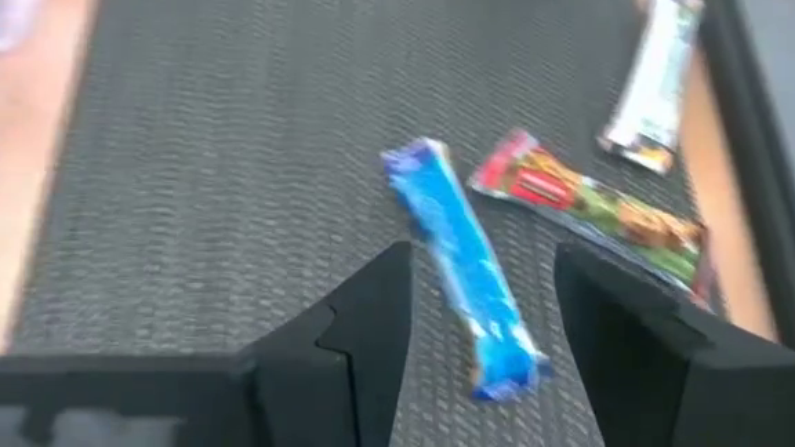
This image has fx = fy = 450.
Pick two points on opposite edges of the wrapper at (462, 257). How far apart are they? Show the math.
Real size ≈ 13.5 cm
Endpoints: (417, 141), (517, 394)
Size in pixels = sqrt((517 - 417)^2 + (394 - 141)^2) = 272 px
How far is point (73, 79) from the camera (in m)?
0.264
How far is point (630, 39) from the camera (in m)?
0.298
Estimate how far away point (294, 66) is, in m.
0.277
